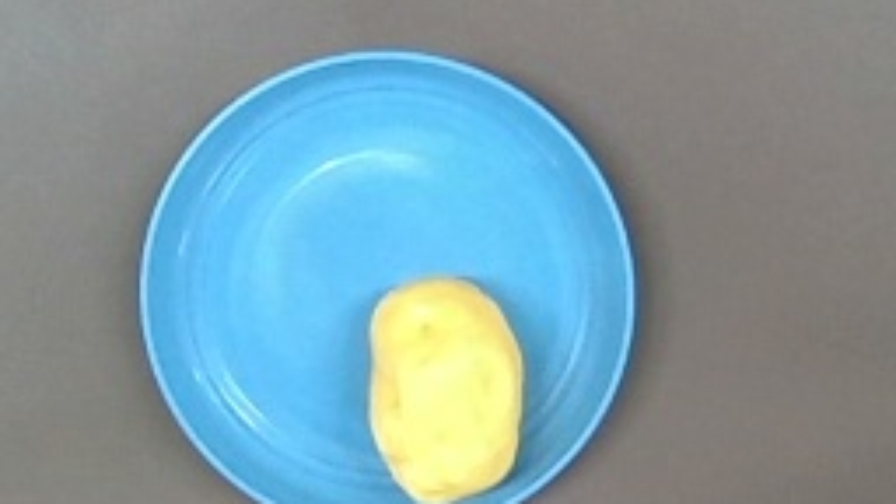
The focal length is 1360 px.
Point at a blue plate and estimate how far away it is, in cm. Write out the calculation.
Location: (365, 173)
Opposite edges: (141, 295), (635, 295)
Apparent size = 635 - 141 = 494 px
True size ≈ 20.1 cm
Distance = focal length × true size / apparent size = 1360 × 20.1 / 494 = 55.3 cm
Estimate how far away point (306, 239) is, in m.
0.561
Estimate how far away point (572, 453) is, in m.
0.552
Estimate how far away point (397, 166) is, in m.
0.556
